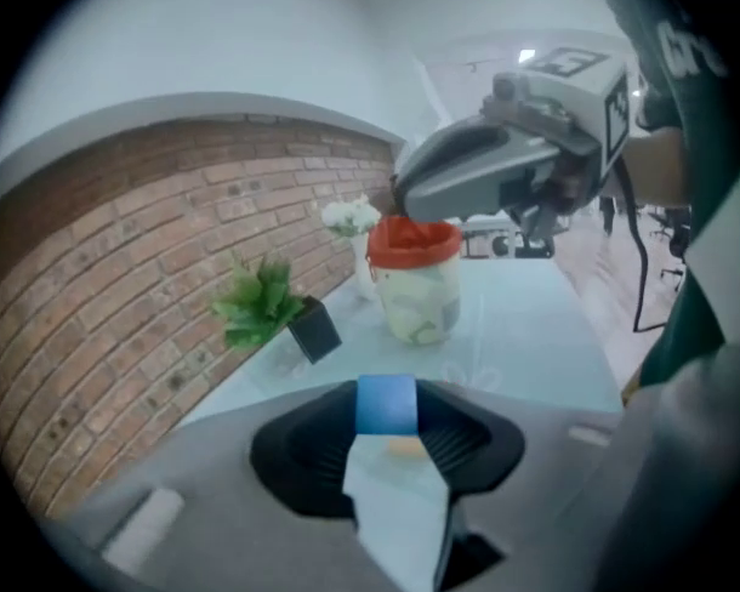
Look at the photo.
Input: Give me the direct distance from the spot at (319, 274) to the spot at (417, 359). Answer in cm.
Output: About 52.8 cm apart.
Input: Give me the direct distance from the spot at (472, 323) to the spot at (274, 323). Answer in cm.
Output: About 39.6 cm apart.
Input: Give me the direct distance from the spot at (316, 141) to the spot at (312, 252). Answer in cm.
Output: About 49.3 cm apart.
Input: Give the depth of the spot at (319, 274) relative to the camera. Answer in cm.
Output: Around 72.5 cm.
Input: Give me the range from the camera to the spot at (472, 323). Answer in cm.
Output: 37.9 cm.
